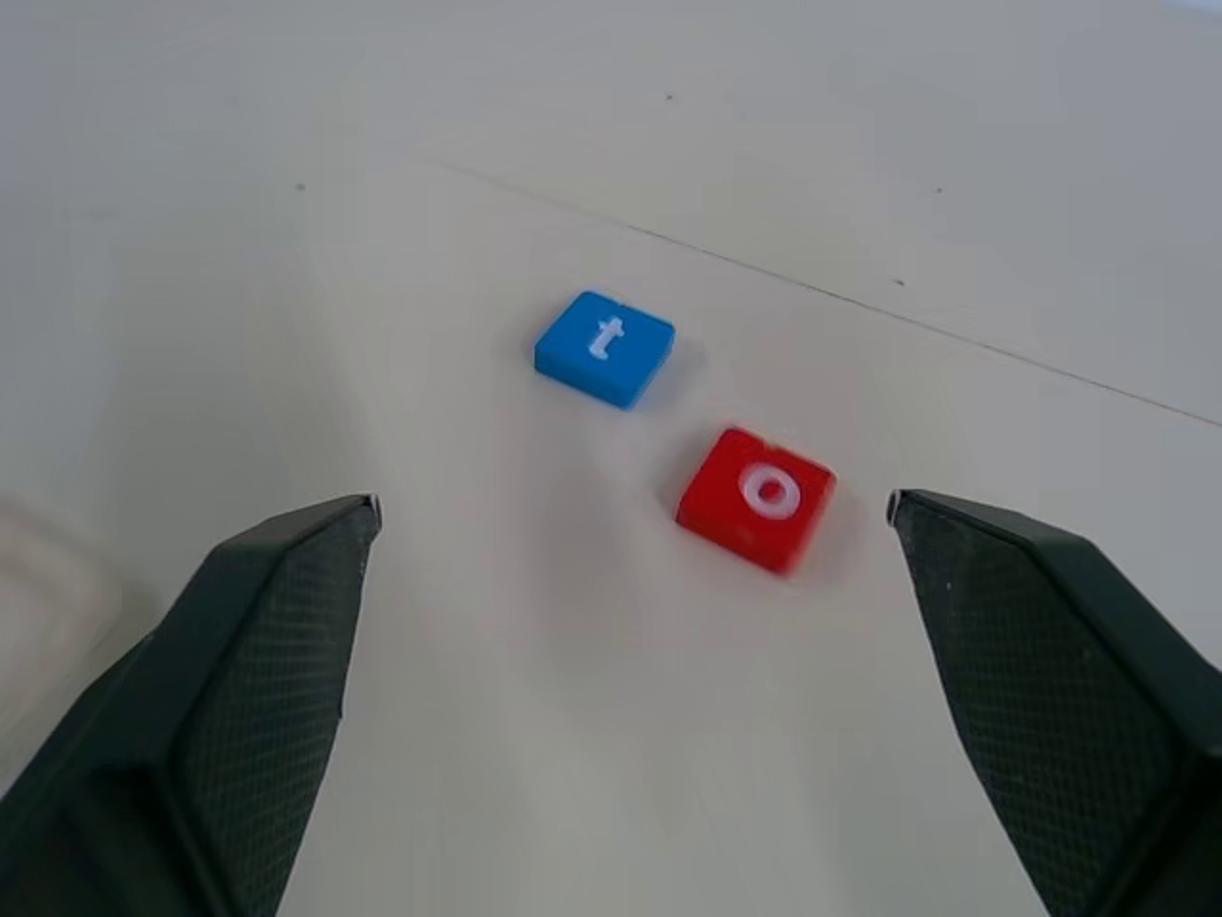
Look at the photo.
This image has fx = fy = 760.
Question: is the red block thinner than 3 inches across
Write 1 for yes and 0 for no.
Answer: 1

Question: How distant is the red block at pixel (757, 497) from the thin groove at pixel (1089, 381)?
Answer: 5.2 inches.

